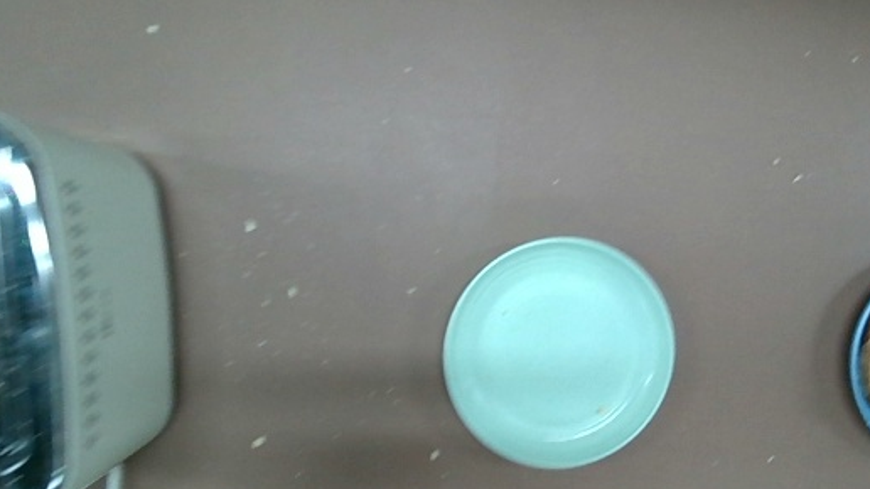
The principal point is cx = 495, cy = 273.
Operator: Give the toaster's coordinates in the camera frame, in centimetres, with axes x forward, y left, z up.
Robot: (37.3, 25.0, -1.9)
